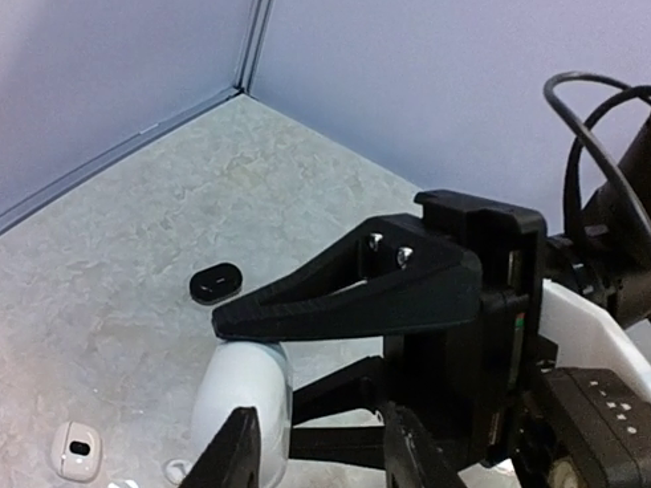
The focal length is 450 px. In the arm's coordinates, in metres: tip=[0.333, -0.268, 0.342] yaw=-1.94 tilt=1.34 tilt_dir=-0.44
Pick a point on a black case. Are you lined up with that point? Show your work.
Black case: pixel (216, 280)
Where the gripper would land if it went straight down: below the image
Offset right in the image ≈ -0.029 m
Offset up in the image ≈ 0.296 m
Image right, in the arm's axes = (cos(yaw), sin(yaw)) = (cos(-1.94), sin(-1.94)) = (-0.361, -0.933)
Image up, in the arm's axes = (-sin(yaw), cos(yaw)) = (0.933, -0.361)
Move = offset right * image right + offset up * image up = -0.029 * (-0.361, -0.933) + 0.296 * (0.933, -0.361) = (0.287, -0.080) m
Target = tip + move = (0.333, -0.268) + (0.287, -0.080) = (0.620, -0.348) m
Distance to move = sqrt(0.287^2 + (-0.080)^2) = 0.298 m
Lined up (within 0.02 m)? 0.298 >= 0.02, so no
